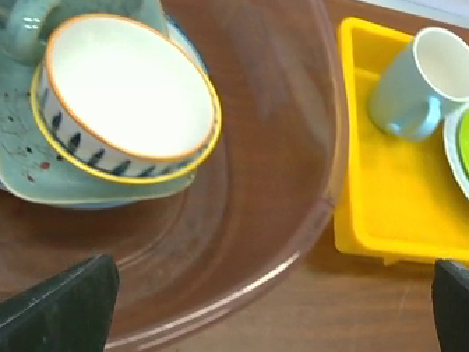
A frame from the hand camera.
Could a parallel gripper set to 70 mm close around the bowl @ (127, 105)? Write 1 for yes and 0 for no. 0
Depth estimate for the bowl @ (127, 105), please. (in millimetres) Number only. 335
